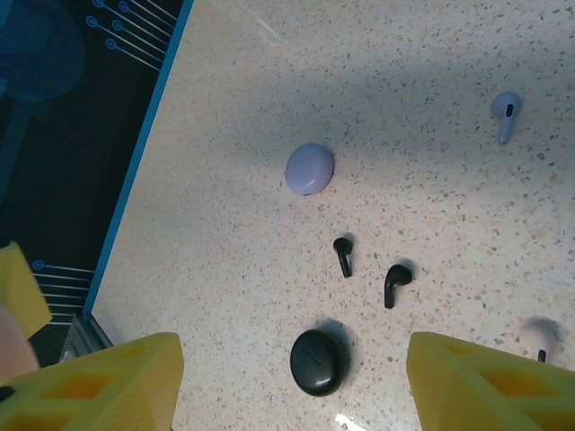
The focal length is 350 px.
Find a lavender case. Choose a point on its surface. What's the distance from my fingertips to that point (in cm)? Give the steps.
Where the fingertips would meet: pixel (294, 349), depth ≈ 9.3 cm
Lavender case: pixel (309, 168), depth ≈ 31.5 cm
Forward = object depth - fingertip depth = 31.5 - 9.3 = 22.2 cm
Right of the fingertips ≈ 1.7 cm
Down from the fingertips ≈ -8.0 cm
Total distance = √(forward² + right² + down²) = √(22.2² + 1.7² + (-8.0)²) = 23.7 cm
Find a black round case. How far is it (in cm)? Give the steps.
Pixel: (317, 361)
Opposite edges: (304, 390), (332, 334)
Span in the image = √((332 - 304)² + (390 - 334)²) = 63 px
True span ≈ 4.7 cm
Distance from the camera = focal length · true span / span in the image = 350 · 4.7 / 63 = 26.1 cm
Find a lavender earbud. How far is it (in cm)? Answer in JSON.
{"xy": [505, 112], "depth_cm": 21.8}
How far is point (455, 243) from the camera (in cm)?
23.2
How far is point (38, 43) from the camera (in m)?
0.58
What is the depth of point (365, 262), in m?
0.28
